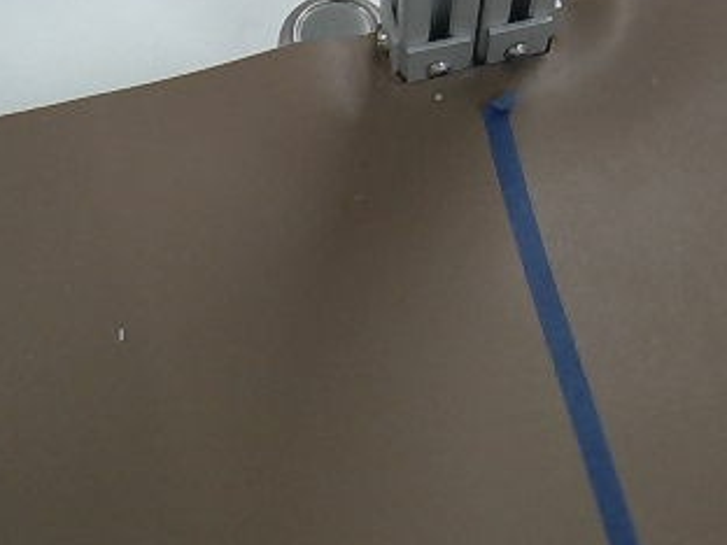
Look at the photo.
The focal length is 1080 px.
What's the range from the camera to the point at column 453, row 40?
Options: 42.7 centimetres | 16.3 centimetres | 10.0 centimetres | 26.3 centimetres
42.7 centimetres

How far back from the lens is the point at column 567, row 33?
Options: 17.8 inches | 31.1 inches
17.8 inches

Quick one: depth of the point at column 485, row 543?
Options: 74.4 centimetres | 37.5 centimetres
37.5 centimetres

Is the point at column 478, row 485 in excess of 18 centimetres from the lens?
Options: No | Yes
Yes

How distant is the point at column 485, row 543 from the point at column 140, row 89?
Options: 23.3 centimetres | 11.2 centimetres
23.3 centimetres

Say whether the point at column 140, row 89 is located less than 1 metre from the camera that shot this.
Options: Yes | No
Yes

